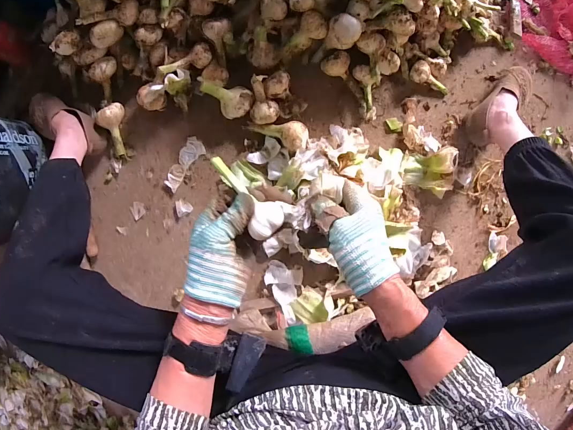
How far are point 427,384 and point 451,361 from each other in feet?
0.12

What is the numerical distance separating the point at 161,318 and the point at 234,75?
1.383ft

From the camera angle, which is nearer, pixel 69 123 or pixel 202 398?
pixel 202 398

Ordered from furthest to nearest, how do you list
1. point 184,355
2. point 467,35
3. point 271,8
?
point 467,35
point 271,8
point 184,355

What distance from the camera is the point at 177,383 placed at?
285 mm

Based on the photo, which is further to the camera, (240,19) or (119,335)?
(240,19)

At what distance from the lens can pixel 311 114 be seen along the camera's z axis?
58.7cm

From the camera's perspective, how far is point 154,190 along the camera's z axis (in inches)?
23.87

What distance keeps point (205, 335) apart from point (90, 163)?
0.50 metres

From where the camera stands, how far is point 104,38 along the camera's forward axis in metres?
0.46

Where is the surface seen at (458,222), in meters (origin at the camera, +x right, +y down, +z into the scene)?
(0.347, 0.012, 0.600)

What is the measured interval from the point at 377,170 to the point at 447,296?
270mm

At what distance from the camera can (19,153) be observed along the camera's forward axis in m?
0.47

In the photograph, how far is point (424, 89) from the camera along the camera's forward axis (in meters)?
0.57

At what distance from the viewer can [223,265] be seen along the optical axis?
1.006 feet

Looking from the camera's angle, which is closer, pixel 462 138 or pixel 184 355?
pixel 184 355

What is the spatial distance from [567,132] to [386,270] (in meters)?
0.69

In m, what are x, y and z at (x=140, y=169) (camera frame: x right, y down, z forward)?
(-0.291, -0.091, 0.605)

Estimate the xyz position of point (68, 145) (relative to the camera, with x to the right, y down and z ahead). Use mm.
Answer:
(-390, -127, 482)

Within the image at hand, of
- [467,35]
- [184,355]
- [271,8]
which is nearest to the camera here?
[184,355]

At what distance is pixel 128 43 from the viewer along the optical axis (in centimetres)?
51.1

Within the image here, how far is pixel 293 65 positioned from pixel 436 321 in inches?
19.71

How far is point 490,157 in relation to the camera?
0.58 m
